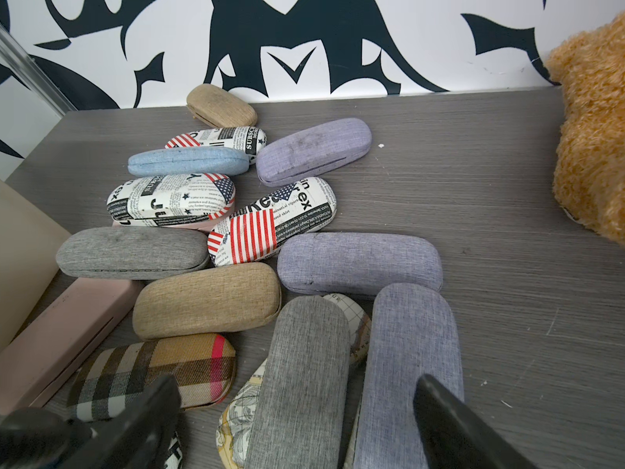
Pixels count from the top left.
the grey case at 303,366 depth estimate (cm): 18
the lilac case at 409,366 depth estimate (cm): 17
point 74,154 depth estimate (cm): 50
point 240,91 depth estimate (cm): 51
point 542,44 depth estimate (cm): 37
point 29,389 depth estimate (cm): 24
